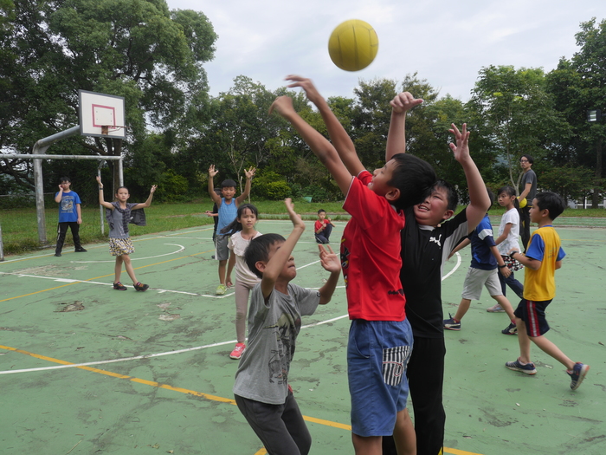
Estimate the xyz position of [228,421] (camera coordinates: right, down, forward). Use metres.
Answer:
(-0.54, 1.39, 3.04)

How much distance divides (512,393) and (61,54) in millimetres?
29257

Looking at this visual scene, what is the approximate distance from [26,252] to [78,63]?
1855cm

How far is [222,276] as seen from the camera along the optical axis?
6.89 metres

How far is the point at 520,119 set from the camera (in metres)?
20.6

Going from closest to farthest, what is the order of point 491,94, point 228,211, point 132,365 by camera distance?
point 132,365
point 228,211
point 491,94

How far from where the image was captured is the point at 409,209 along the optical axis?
2.18 m

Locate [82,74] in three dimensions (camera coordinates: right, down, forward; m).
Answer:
(-13.08, -9.05, 25.23)

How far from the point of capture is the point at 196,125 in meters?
30.0

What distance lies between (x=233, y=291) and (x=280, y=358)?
16.1ft

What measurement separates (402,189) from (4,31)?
3031 centimetres

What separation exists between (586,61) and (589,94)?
2.05 m

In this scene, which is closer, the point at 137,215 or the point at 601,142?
the point at 137,215

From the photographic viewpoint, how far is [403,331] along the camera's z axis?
73.6 inches

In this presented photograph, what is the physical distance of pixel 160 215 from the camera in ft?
73.8

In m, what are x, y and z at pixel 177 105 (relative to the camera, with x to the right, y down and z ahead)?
(-8.61, -8.40, 29.25)

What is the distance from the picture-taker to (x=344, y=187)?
1797mm

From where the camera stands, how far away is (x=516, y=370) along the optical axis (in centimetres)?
384

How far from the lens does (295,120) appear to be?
1.92 metres

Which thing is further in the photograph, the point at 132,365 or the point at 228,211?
the point at 228,211

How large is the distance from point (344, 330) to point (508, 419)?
2.18m

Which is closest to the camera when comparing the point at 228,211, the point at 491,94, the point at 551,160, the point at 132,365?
the point at 132,365
